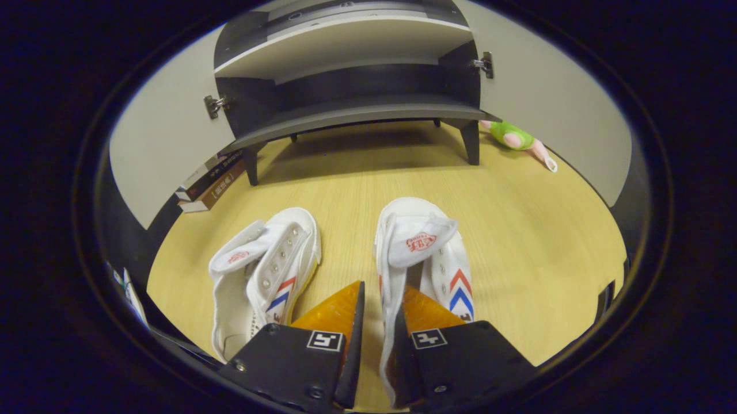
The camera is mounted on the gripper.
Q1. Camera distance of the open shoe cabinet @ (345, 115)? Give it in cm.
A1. about 22.6 cm

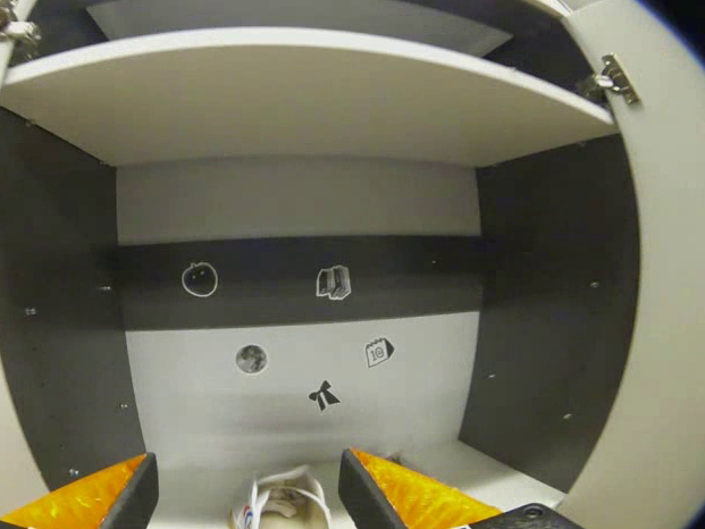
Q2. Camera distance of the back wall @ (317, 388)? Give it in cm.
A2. about 43.8 cm

